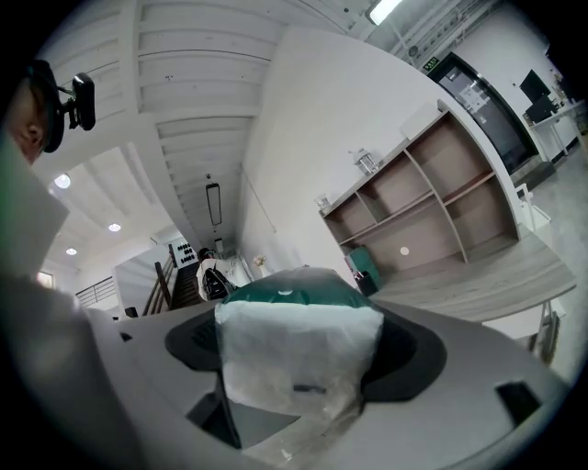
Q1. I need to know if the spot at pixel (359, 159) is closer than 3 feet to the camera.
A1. Yes.

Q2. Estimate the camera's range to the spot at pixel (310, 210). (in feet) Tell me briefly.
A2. 4.0 feet.

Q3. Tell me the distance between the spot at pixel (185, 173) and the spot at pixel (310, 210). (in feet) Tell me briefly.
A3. Straight line: 6.3 feet.

